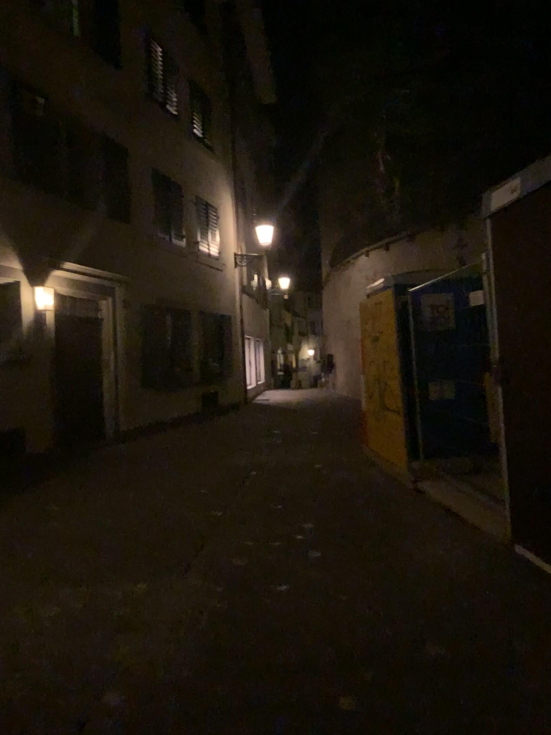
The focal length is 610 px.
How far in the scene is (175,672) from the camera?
119 inches

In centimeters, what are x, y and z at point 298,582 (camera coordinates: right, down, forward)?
(16, 146, 402)

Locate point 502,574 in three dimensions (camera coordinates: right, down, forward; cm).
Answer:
(145, 137, 391)

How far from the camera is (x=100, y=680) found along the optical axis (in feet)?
9.77

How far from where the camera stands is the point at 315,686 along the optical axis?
2787mm

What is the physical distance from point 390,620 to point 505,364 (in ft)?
5.81

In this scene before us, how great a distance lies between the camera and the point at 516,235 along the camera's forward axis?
12.5 ft

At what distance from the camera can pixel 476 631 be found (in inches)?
125

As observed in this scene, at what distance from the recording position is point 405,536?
4.88m

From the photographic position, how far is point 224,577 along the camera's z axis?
13.8 ft

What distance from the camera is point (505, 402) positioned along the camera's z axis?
4062mm

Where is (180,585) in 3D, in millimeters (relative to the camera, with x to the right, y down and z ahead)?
(-621, 1503, 4082)

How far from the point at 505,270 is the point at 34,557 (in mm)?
3920

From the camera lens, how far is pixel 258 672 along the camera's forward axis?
295 cm
